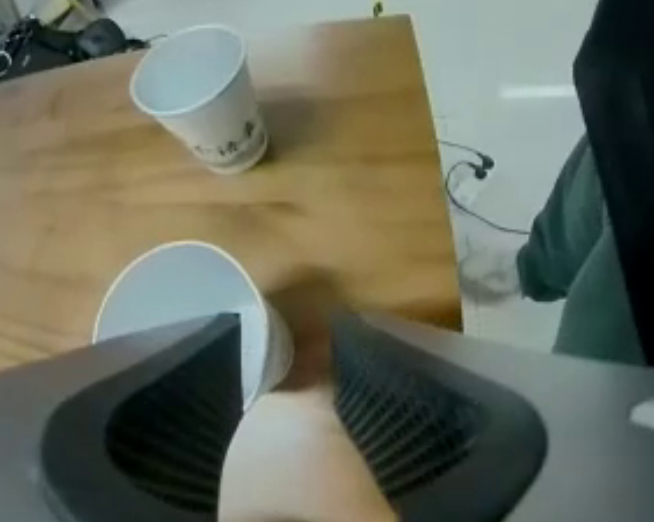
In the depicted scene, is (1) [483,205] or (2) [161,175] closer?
(2) [161,175]

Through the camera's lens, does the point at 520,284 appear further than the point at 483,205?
No

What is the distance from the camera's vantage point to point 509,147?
0.99 m

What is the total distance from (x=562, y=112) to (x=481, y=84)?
0.973 ft

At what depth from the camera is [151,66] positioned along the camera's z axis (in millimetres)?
173

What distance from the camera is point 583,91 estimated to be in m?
0.16

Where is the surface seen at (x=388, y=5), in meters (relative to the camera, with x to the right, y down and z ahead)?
(0.299, -1.074, 1.222)

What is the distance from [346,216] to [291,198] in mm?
40

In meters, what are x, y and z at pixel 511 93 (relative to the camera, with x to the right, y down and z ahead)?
(0.655, -0.529, 1.040)

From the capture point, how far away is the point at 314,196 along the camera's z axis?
0.748ft

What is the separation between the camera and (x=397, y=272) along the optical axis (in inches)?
8.26

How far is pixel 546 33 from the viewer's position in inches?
42.66

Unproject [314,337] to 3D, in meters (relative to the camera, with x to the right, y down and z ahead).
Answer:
(-0.007, 0.044, 0.207)

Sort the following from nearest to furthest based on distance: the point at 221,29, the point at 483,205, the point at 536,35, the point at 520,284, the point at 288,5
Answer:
the point at 221,29 → the point at 520,284 → the point at 483,205 → the point at 536,35 → the point at 288,5

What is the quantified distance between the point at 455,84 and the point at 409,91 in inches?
40.90

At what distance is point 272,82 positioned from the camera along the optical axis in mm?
258

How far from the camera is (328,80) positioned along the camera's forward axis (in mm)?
251

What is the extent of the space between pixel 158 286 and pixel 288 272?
0.09 m

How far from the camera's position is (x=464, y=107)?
1048 mm

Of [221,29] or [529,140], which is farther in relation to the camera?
[529,140]

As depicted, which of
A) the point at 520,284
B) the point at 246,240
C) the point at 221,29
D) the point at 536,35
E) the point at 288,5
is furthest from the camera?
the point at 288,5

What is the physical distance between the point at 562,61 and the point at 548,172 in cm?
51.9

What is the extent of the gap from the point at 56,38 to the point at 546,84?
6.587 ft
